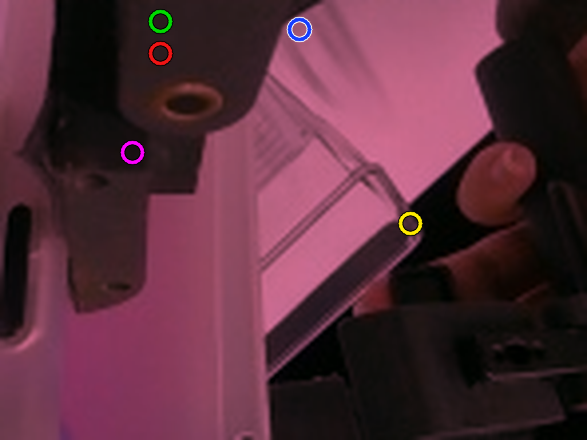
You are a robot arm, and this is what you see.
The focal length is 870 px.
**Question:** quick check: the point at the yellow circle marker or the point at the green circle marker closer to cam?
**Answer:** the point at the green circle marker

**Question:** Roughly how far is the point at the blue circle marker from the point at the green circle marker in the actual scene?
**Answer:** 30.6 cm

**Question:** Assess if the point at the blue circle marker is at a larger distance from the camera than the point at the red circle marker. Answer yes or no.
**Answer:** yes

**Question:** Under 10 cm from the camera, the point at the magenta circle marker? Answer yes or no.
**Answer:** yes

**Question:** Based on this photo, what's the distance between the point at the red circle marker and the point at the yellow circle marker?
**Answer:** 32.4 cm

